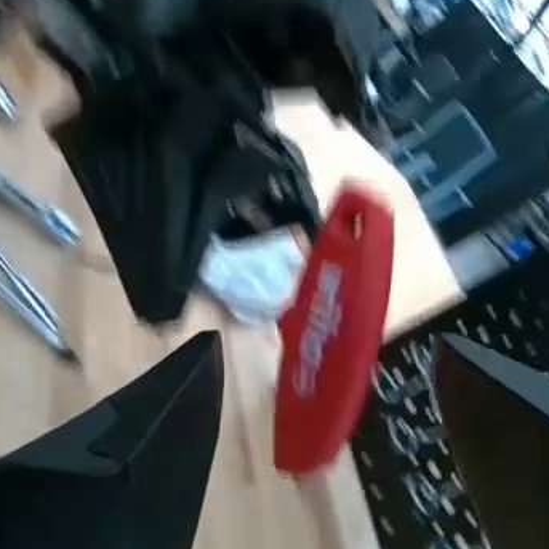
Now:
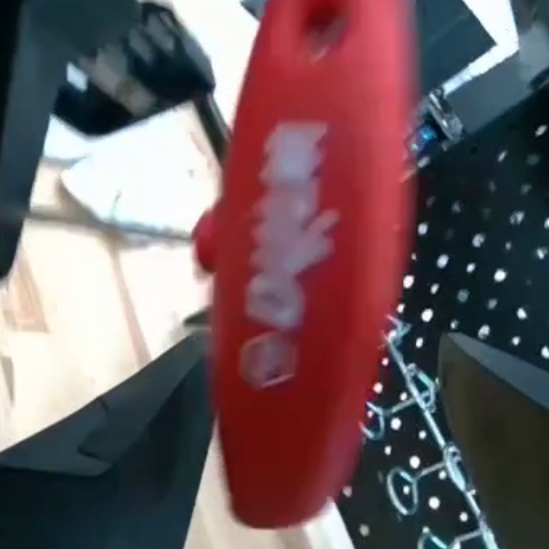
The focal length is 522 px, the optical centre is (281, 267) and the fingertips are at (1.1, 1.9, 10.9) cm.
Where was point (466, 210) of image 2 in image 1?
[521, 320]
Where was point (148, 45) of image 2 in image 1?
[279, 189]
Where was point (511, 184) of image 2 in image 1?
out of view
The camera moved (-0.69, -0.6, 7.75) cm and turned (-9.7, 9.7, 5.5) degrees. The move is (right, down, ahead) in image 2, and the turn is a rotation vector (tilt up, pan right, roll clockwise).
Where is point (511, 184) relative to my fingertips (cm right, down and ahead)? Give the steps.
Same point in image 1: out of view, so can't triangulate
Depth by eye: about 31.7 cm
Right of the camera = (x - centre x) * depth / focal length = (511 - 281) * 31.7 / 522 = 14.0 cm
Down from the camera = (y - centre y) * depth / focal length = (184 - 267) * 31.7 / 522 = -5.0 cm
From the fingertips = (right, down, depth) - fingertips = (14.0, -5.0, 31.7) - (1.1, 1.9, 10.9) = (12.9, -6.9, 20.8) cm
Between the fingers? no
